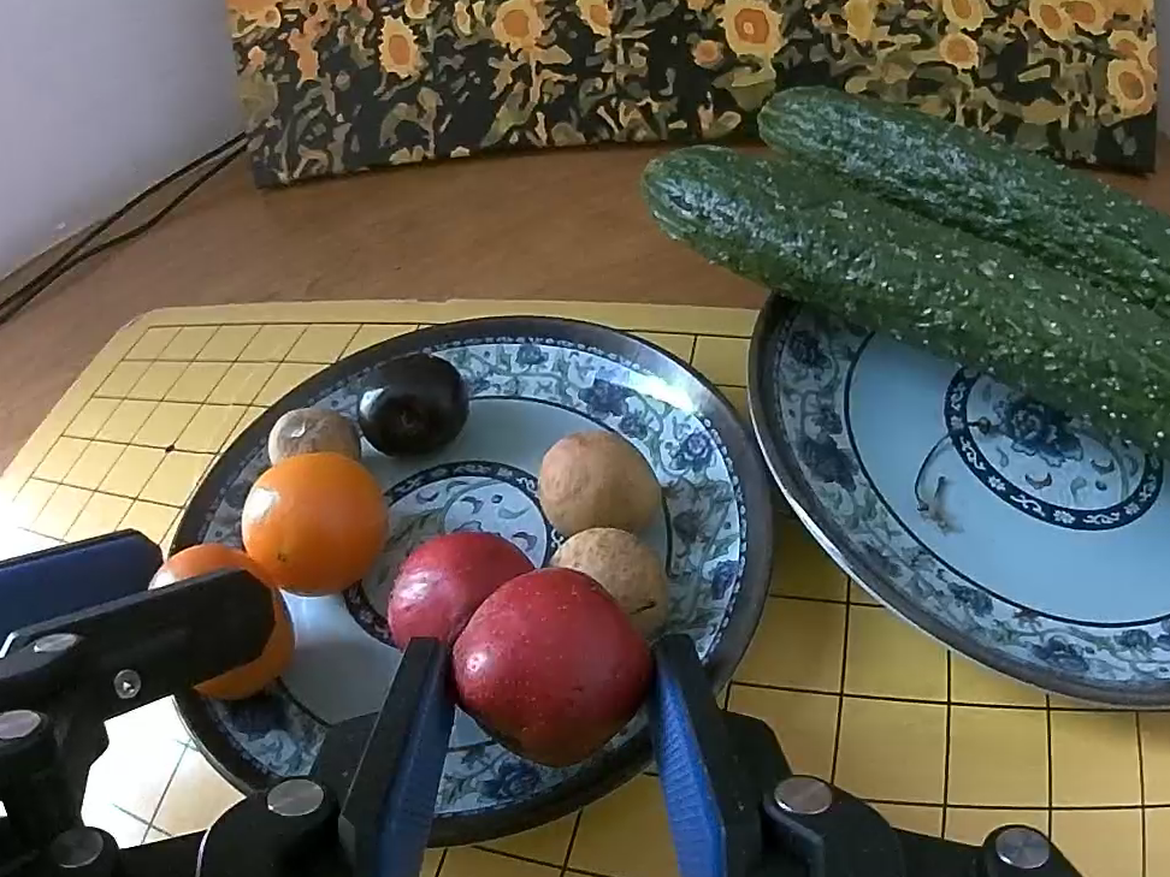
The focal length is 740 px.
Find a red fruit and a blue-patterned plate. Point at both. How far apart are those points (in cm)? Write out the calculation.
Red fruit: pixel (549, 665), depth: about 10.5 cm
Blue-patterned plate: pixel (1083, 568), depth: about 13.9 cm
Gap across the image: about 12.3 cm
Depth gap = 13.9 - 10.5 = 3.4 cm
Straight-line distance = sqrt(gap across the image^2 + depth gap^2) = sqrt(12.3^2 + 3.4^2) = 12.8 cm
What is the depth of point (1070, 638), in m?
0.13
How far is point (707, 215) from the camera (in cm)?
18.5
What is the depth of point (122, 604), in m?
0.11
